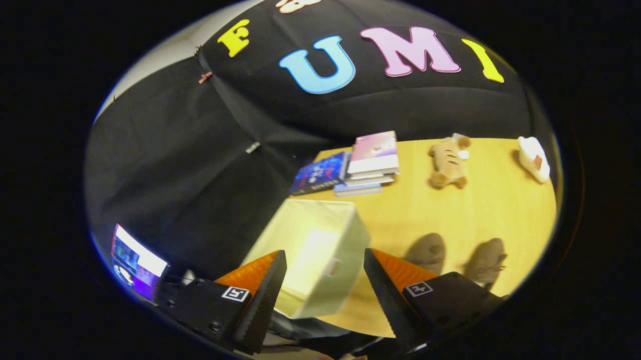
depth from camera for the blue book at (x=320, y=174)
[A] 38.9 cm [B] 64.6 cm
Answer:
B
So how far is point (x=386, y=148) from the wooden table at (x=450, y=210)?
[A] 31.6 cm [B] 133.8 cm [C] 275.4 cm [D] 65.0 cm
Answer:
A
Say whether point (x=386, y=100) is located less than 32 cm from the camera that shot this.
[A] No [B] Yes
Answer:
A
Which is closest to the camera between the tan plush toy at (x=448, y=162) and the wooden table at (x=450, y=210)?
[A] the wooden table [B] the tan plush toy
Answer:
A
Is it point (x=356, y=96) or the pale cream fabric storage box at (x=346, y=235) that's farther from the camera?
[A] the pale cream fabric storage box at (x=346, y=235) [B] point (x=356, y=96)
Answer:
B
